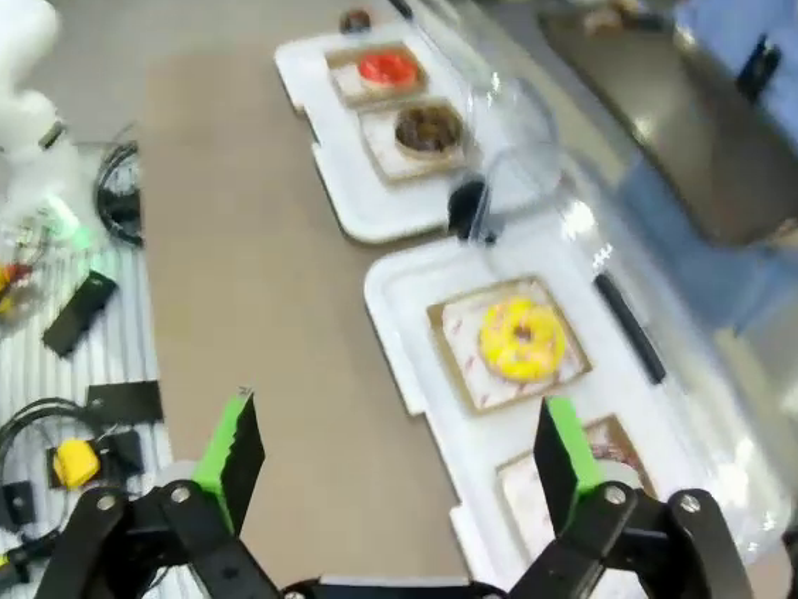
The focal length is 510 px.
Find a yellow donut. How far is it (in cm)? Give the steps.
Pixel: (521, 333)
Opposite edges: (482, 325), (562, 355)
Span in pixels = √((562 - 482)² + (355 - 325)²) = 85 px
Physical span ≈ 9.1 cm
Distance = focal length × physical span / span in pixels = 510 × 9.1 / 85 = 54.6 cm
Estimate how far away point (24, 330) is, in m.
0.71
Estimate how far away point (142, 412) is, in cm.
62.8
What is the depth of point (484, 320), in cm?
53.1
